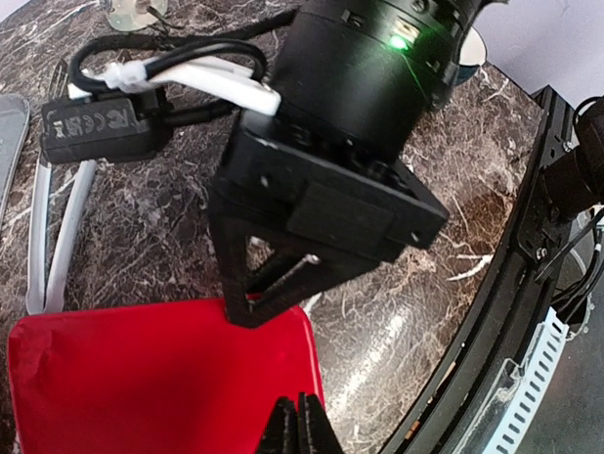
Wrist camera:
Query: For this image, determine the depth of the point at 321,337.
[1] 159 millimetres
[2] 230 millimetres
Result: [2]
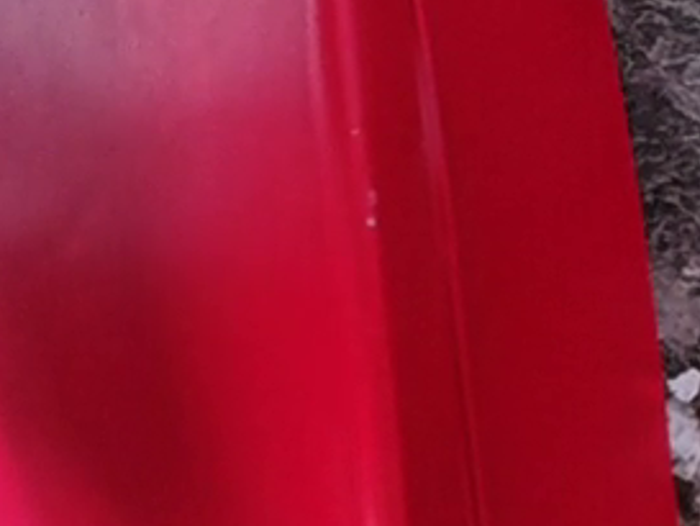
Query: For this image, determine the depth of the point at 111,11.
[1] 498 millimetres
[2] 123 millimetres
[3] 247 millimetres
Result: [2]
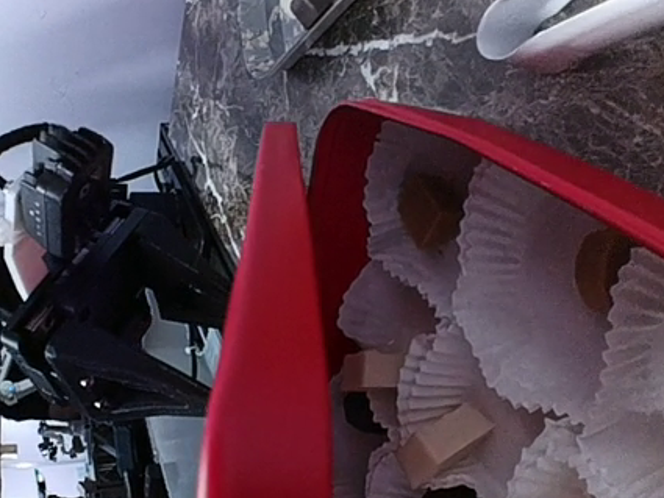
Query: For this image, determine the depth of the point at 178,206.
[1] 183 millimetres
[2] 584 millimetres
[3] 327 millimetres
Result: [2]
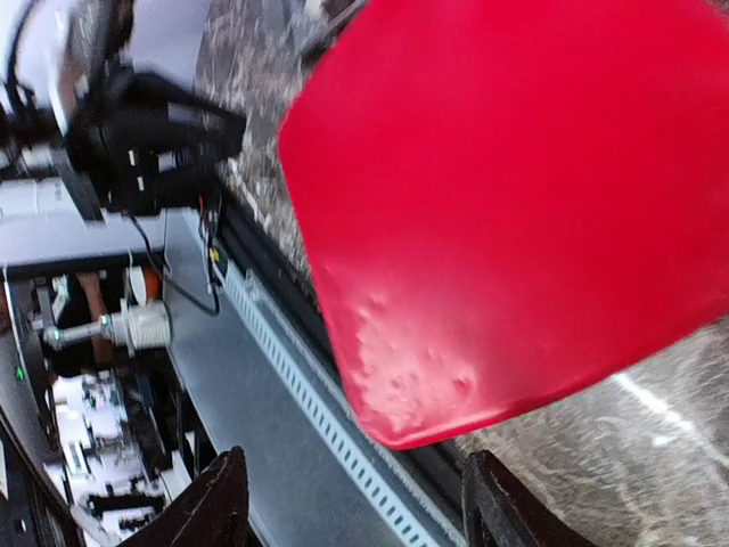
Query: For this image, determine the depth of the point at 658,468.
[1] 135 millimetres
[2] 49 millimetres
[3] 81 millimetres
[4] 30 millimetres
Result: [1]
